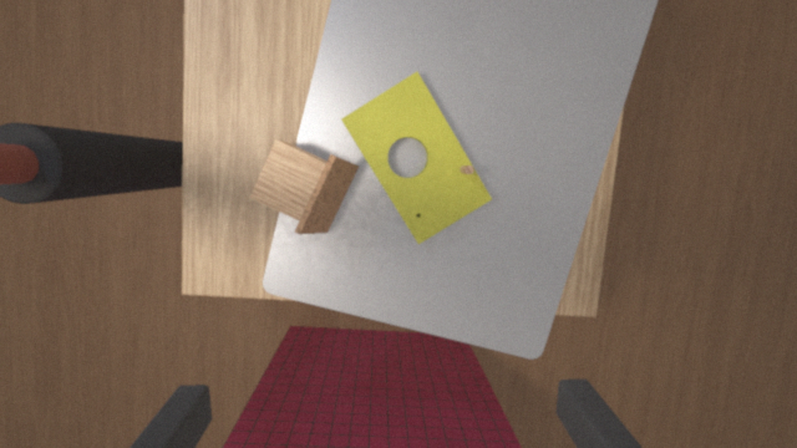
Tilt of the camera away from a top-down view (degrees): 8
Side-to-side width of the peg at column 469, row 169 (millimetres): 10
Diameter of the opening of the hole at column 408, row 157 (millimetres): 47
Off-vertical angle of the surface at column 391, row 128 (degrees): 90
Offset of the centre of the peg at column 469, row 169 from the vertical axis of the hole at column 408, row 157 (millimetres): 66
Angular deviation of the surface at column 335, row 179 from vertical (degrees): 17
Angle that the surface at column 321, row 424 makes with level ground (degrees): 90
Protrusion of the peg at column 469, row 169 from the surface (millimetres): 31
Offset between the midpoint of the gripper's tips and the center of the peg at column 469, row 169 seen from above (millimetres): 112
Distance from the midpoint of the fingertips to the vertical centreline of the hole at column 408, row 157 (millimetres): 80
